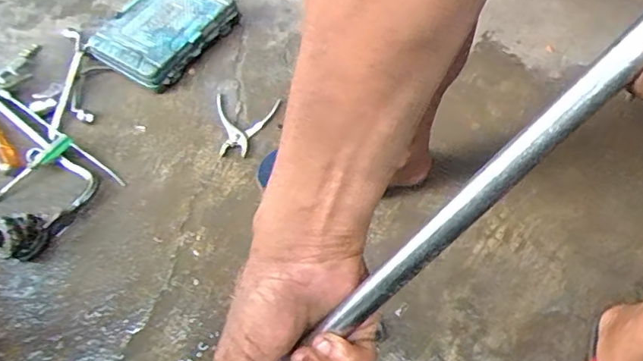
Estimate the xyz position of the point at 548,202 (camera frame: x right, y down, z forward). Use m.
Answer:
(0.359, 0.034, 0.835)

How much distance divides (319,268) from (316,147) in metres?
0.068

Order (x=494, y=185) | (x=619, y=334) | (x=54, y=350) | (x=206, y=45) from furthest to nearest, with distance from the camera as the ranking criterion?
(x=206, y=45)
(x=54, y=350)
(x=619, y=334)
(x=494, y=185)

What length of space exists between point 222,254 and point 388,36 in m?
0.633

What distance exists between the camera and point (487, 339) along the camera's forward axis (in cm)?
72.8

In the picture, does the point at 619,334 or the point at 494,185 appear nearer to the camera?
the point at 494,185

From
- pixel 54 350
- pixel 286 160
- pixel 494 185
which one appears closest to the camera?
pixel 494 185

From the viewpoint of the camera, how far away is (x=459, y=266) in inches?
30.73

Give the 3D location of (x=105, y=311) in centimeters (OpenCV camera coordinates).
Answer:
(-30.6, 18.6, 79.3)

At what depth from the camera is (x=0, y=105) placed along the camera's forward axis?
97.4 cm

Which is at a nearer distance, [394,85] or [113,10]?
[394,85]

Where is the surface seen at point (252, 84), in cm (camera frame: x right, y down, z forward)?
(-12.4, -17.3, 97.1)

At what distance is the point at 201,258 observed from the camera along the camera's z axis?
2.712 feet

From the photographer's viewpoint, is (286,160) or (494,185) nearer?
(494,185)

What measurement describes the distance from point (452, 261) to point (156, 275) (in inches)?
17.14

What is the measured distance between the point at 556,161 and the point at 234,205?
0.539 metres

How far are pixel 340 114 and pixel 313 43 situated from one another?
0.038 metres

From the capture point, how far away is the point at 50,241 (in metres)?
0.844

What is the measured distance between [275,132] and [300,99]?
648 millimetres

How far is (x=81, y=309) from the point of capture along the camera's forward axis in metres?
0.794

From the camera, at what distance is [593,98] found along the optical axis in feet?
0.701

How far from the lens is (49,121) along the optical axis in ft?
3.096

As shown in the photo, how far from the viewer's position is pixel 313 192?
29.3cm
